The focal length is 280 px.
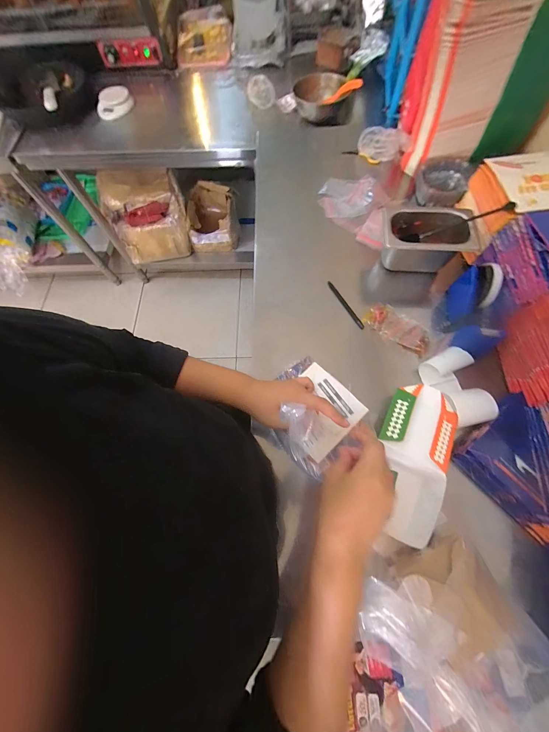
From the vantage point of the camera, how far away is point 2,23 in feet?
3.750

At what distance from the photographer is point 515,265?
0.495 m

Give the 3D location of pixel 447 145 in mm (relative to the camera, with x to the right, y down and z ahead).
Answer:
(405, -519, 645)

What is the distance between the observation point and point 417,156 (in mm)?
690

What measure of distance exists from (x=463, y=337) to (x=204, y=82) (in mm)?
1506

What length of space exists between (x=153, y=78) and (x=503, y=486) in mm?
1731

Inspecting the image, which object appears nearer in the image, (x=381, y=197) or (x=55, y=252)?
(x=381, y=197)

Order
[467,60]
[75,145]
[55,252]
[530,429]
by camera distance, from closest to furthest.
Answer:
[530,429], [467,60], [75,145], [55,252]

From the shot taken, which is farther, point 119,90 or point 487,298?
point 119,90

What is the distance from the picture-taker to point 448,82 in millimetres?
544

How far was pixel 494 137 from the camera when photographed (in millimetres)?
629

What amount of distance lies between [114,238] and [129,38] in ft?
2.515

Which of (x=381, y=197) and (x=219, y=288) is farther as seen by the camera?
(x=219, y=288)

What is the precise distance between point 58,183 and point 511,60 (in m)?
2.448

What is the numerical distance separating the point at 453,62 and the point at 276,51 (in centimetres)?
93.7

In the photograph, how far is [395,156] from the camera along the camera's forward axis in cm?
73.2

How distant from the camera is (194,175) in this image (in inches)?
68.50

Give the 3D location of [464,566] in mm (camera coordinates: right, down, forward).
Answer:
(239, 252, 350)

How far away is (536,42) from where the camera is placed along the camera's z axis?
48.5 cm

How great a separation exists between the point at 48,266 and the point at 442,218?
199.6 cm

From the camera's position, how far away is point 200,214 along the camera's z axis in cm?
147.4

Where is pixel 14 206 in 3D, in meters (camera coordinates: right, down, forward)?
(-1.536, -0.942, 1.607)

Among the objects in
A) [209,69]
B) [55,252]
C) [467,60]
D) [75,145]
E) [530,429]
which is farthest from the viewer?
[55,252]
